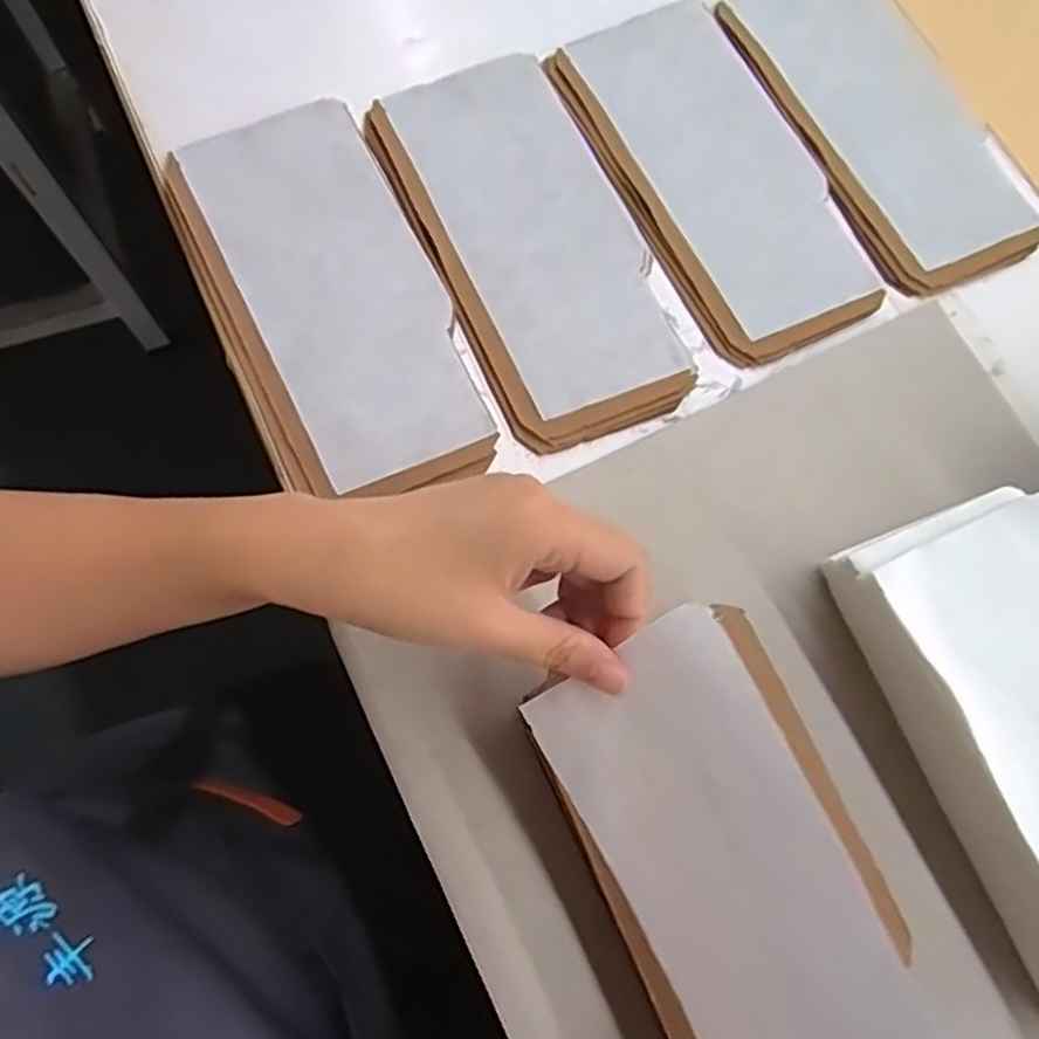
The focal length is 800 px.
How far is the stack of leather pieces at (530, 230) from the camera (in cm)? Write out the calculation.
Opposite edges: (450, 73), (624, 429)
True size ≈ 21.0 cm
Size in pixels = √((624 - 450)² + (429 - 73)²) = 396 px
Depth = focal length · true size / size in pixels = 800 · 21.0 / 396 = 42.4 cm
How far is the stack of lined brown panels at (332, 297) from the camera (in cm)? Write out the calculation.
Opposite edges: (254, 122), (420, 485)
True size ≈ 20.4 cm
Size in pixels = √((420 - 254)² + (485 - 122)²) = 399 px
Depth = focal length · true size / size in pixels = 800 · 20.4 / 399 = 40.9 cm
